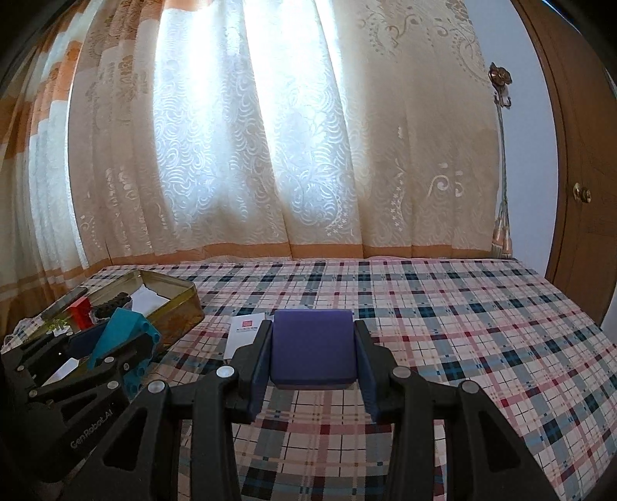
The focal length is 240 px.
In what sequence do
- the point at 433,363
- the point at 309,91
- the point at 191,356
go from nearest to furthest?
the point at 433,363, the point at 191,356, the point at 309,91

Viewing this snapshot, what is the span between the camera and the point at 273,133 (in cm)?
38.7

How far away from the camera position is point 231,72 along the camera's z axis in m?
0.318

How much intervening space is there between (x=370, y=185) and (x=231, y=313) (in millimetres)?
323

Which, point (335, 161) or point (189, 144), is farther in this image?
point (189, 144)

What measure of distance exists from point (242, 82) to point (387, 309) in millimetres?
457

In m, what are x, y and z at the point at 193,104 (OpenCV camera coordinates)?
(-0.258, -0.354, 0.382)

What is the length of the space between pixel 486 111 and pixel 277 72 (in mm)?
417

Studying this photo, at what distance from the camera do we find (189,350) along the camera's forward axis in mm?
242

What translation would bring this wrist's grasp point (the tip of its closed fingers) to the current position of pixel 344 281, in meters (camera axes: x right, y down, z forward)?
(0.053, -0.010, 0.259)

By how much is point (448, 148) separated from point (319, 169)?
249 mm

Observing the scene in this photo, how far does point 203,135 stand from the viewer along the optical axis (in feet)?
1.387

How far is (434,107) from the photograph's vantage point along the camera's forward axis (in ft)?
1.038

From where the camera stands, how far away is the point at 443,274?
379 millimetres

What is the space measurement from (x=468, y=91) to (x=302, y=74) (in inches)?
12.66

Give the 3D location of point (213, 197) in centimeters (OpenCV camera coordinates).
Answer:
(-21.9, -15.2, 48.3)

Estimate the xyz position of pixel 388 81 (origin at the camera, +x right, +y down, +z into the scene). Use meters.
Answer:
(0.139, -0.331, 0.315)

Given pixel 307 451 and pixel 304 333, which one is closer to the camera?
pixel 304 333

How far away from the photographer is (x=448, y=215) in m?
0.405

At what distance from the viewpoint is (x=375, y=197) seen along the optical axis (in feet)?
1.377

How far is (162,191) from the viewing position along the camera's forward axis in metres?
0.435

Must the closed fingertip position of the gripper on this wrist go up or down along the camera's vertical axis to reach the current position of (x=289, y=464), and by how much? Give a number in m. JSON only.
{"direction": "down", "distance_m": 0.105}

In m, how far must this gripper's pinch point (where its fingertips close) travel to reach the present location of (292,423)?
0.096

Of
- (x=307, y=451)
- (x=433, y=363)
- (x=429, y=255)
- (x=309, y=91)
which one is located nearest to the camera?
(x=307, y=451)

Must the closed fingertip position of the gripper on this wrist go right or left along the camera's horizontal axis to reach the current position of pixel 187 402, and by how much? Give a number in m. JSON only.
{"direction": "left", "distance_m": 0.042}

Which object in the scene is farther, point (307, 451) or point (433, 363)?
point (433, 363)

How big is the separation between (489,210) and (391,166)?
238 millimetres
